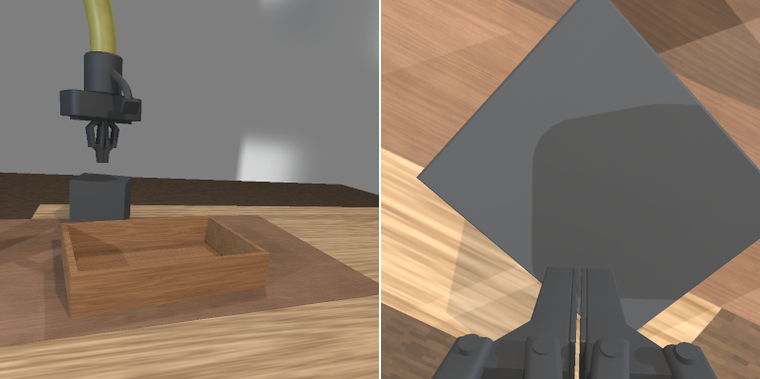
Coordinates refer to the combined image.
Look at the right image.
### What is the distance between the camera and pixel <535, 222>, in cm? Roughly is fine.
About 14cm.

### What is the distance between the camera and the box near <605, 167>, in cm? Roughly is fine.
About 13cm.

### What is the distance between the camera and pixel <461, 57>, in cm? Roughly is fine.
About 21cm.

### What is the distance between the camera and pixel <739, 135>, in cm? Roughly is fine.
About 22cm.

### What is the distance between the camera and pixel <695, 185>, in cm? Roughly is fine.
About 13cm.

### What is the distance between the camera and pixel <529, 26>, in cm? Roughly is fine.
About 21cm.

